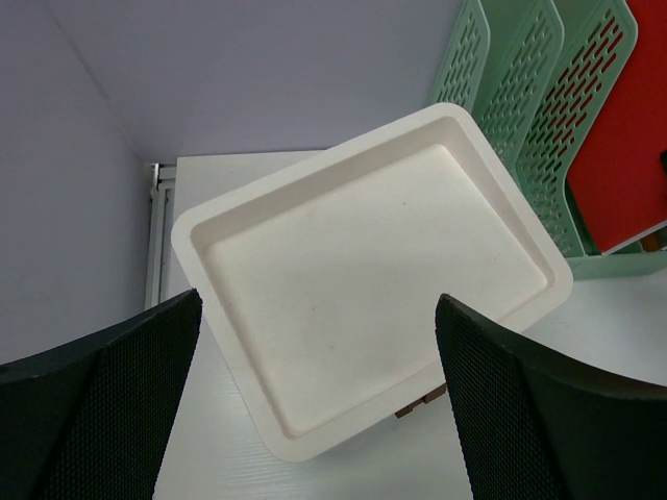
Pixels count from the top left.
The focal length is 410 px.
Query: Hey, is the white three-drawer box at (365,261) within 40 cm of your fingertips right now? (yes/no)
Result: Yes
